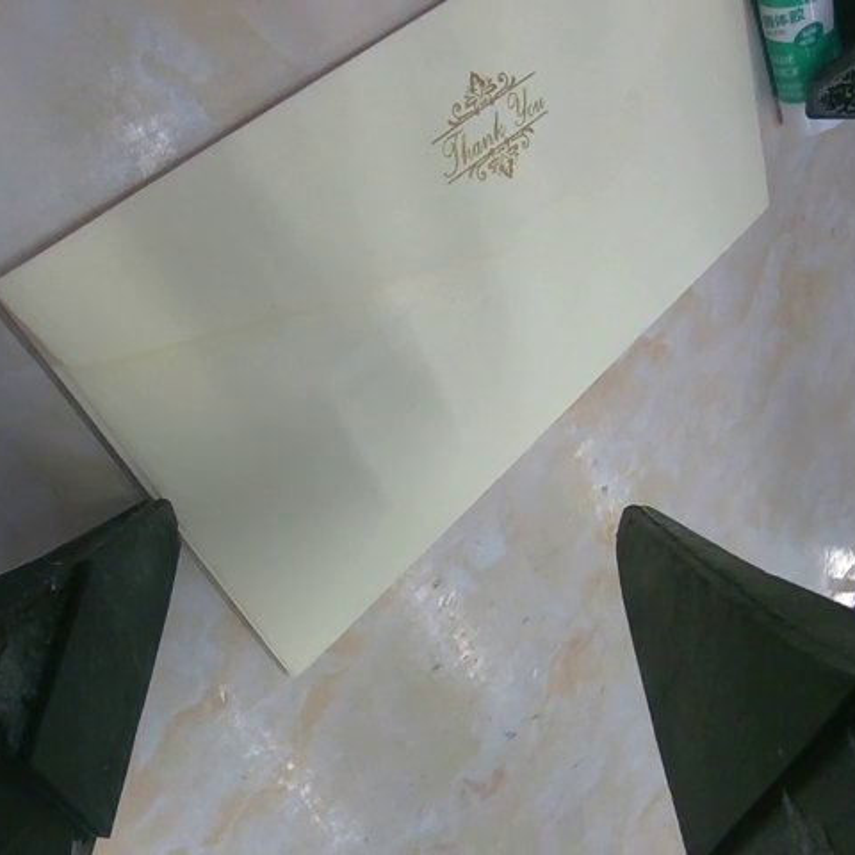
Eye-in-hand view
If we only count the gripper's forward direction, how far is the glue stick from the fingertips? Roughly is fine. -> ~6 inches
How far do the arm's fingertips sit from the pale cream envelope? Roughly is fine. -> ~2 inches
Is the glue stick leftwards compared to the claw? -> no
